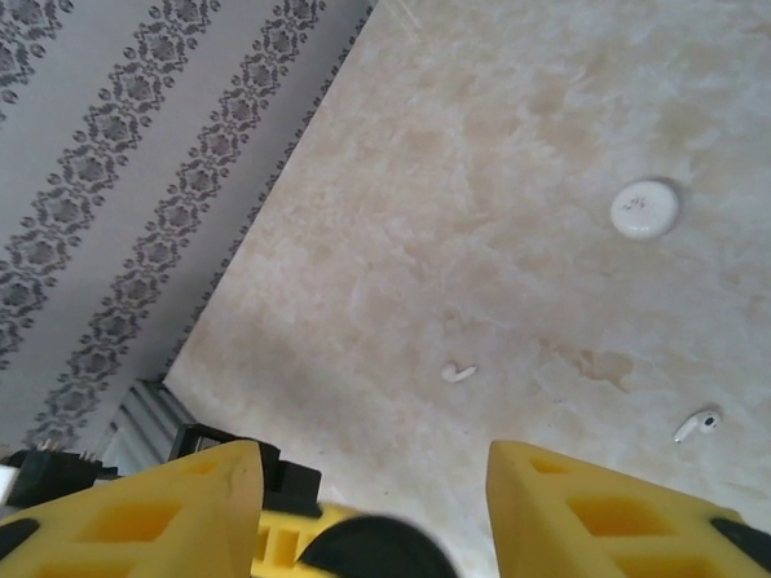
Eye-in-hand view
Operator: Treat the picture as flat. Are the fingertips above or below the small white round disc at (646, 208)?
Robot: Below.
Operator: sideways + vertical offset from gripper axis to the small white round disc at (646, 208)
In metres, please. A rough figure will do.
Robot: 0.22 metres to the right and 0.06 metres down.
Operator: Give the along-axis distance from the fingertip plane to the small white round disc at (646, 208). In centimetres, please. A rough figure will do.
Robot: 31 centimetres.
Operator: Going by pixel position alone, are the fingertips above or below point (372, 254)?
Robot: Below.
